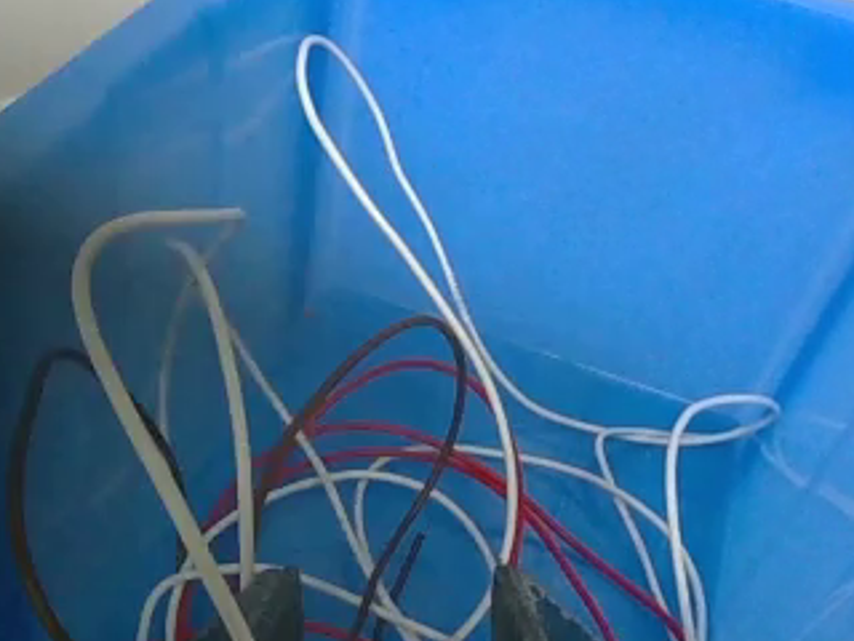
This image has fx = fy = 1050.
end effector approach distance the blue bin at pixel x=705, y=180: 0.131 m.
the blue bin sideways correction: Right 0.074 m.
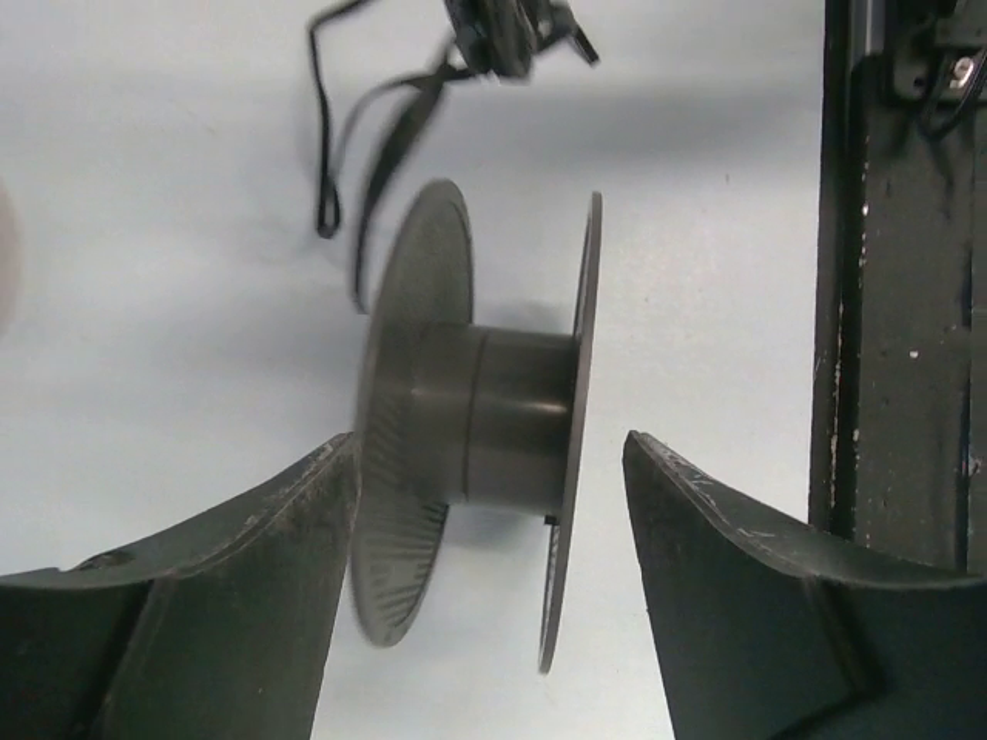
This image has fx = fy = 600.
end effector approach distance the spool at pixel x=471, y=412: 0.055 m.
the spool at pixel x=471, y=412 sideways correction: Left 0.009 m.
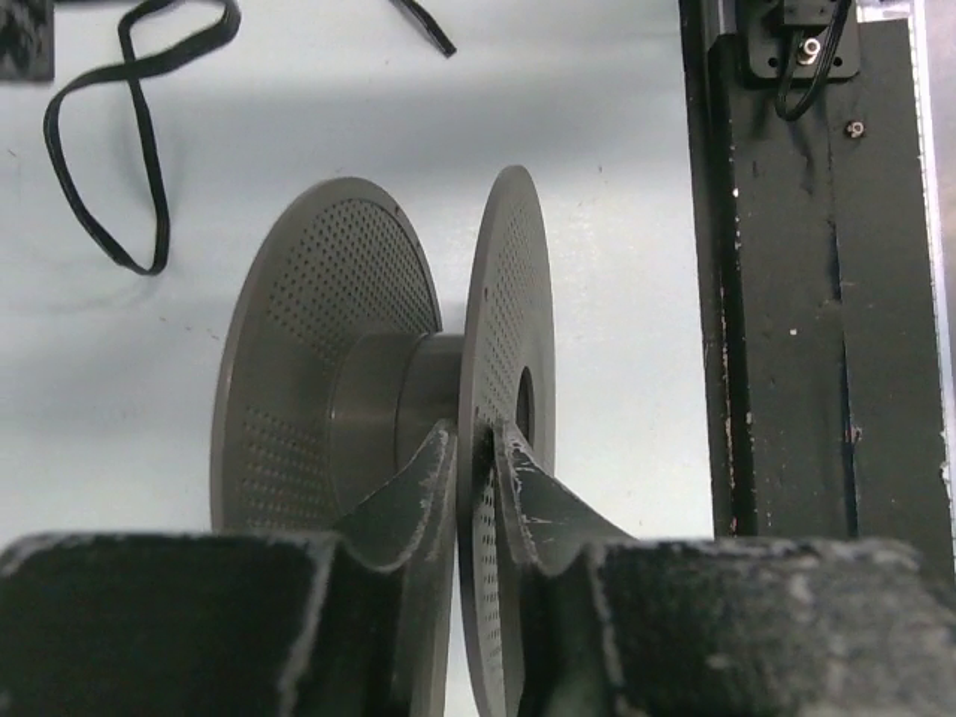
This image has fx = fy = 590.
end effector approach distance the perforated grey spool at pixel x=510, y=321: 0.036 m.
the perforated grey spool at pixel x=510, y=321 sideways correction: Right 0.010 m.
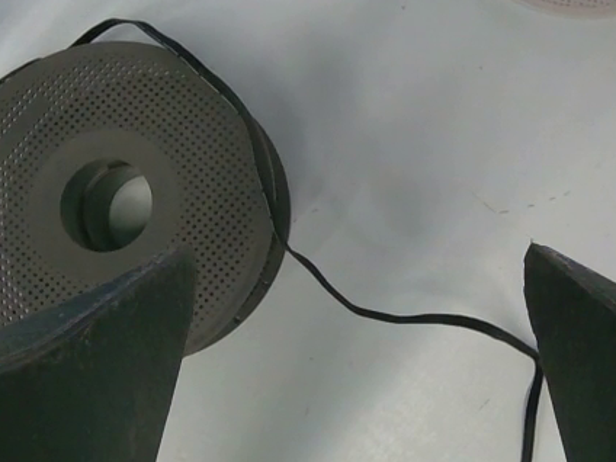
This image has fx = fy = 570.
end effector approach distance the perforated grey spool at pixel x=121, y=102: 0.173 m.
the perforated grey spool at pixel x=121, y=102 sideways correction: Left 0.142 m.
